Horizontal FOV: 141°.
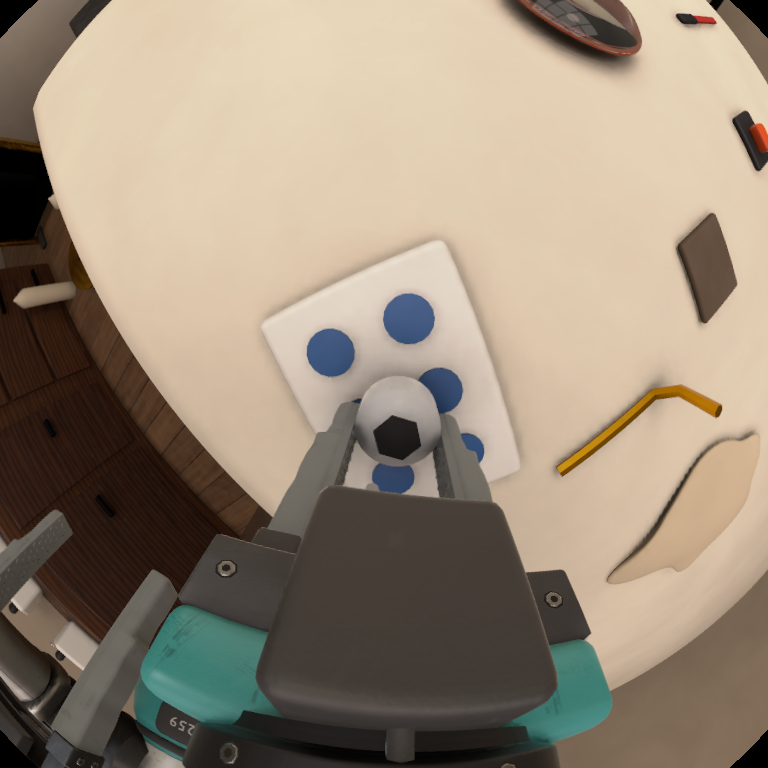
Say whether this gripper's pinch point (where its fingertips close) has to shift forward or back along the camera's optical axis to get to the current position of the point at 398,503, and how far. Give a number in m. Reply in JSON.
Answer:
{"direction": "back", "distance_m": 0.122}

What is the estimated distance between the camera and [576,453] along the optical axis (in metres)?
0.195

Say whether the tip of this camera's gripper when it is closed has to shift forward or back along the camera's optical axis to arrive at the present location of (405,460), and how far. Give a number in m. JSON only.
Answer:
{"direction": "back", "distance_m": 0.026}

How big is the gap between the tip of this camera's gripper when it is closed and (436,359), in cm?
4.2

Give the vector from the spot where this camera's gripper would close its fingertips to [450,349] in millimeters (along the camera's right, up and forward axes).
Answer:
(30, 40, 3)

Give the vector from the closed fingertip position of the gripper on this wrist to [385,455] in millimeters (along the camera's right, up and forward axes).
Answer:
(-6, -11, -31)

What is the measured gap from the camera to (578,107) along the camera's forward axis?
12.2 centimetres

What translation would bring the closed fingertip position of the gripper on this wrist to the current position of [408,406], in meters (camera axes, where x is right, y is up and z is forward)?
(0.004, 0.011, -0.034)

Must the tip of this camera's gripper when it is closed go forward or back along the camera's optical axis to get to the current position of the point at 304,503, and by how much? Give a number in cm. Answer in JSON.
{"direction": "back", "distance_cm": 8.2}

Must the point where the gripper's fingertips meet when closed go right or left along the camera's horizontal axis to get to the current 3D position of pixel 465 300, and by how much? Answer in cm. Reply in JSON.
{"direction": "right", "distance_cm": 3.8}

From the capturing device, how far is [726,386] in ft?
0.563

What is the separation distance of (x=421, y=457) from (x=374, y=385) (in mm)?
42

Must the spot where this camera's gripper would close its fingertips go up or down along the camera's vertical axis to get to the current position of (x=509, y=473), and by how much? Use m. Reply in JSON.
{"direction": "down", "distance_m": 0.040}

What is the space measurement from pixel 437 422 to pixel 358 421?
0.117 ft

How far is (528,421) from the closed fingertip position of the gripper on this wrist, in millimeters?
95

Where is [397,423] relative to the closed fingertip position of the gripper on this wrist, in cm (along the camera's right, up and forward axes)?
(-0.1, 0.4, -3.7)

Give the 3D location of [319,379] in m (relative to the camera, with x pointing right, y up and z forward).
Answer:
(-0.038, 0.003, 0.181)

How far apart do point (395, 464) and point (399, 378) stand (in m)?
0.042

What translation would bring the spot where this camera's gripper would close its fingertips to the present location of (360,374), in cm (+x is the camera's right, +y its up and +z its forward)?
(-2.0, 2.6, 1.1)

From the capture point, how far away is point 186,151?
0.146 metres
